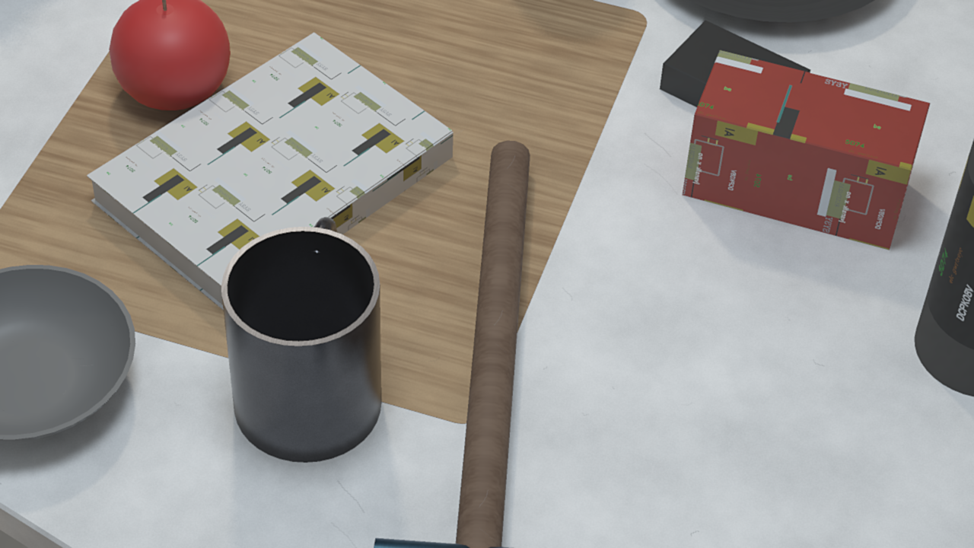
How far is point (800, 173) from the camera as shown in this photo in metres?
1.21

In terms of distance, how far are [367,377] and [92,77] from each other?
0.35m

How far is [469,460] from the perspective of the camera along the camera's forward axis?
1.09 m

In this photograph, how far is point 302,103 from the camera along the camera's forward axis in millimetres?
1271

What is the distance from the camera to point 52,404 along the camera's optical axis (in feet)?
3.70

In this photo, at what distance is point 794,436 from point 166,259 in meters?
0.39

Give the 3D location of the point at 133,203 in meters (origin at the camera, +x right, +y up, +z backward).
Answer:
(-0.216, 0.043, -1.208)

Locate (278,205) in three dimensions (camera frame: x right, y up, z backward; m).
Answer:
(-0.128, 0.042, -1.211)

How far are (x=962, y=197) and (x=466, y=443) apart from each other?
30.5cm

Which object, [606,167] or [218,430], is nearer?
[218,430]

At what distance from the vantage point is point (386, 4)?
1372 millimetres

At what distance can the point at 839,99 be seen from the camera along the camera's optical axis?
121.8cm

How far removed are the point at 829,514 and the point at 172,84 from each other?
49.0 cm

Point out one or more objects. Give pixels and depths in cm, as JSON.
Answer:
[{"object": "mug", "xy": [303, 378], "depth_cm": 105.5}, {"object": "box", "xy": [803, 148], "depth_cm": 119.6}]

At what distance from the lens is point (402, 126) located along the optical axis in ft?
4.13

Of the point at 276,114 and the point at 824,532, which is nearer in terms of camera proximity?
the point at 824,532

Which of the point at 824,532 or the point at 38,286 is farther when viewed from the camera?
the point at 38,286

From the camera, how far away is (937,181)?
50.22 inches
